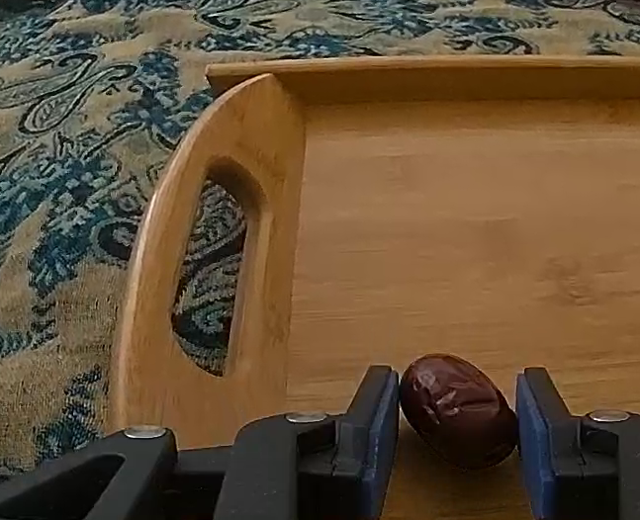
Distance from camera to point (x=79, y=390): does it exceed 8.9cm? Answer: yes
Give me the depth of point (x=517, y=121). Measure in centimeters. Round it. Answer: 28
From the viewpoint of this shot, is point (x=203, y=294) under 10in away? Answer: yes
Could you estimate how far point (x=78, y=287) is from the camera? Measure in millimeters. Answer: 221
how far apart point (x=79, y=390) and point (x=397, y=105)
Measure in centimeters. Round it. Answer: 17
